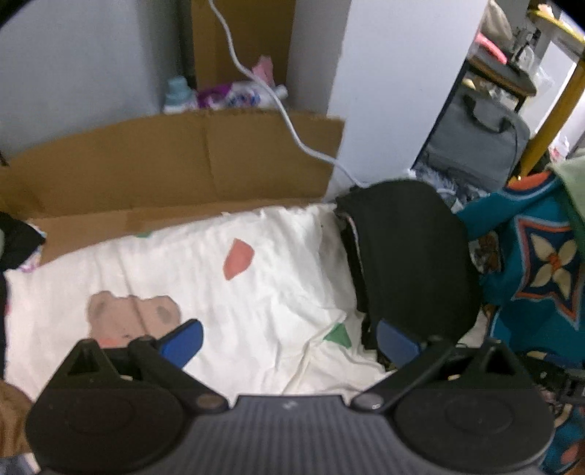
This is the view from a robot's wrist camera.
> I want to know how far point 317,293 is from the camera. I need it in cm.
The camera is 46.2 cm from point 317,293.
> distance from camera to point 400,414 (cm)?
Its depth is about 5.1 cm.
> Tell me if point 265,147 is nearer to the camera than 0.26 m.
no
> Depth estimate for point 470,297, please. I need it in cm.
The camera is 40.7 cm from point 470,297.
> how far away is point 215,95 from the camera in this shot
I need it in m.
It's roughly 0.459 m from the lens.
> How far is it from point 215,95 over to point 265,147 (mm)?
Looks like 167 mm.
